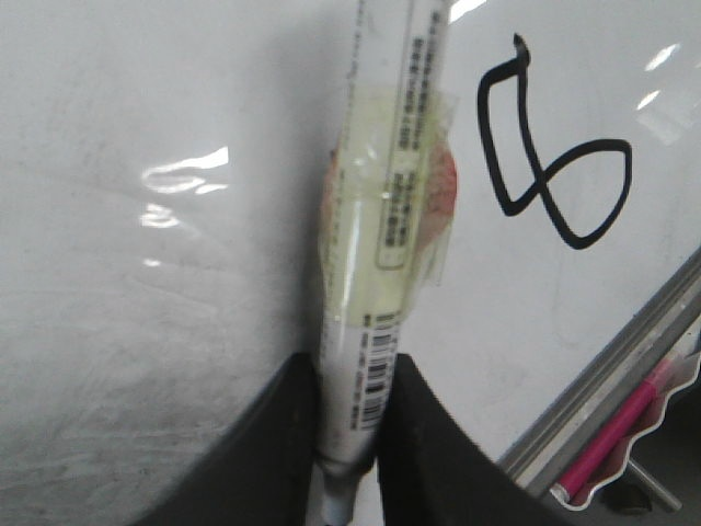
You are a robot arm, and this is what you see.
- Estimate the distance between the camera and the marker at pixel (376, 192).
- 87 millimetres
- Left/right offset of the marker at pixel (376, 192) with respect to the end effector?
- right: 4 millimetres
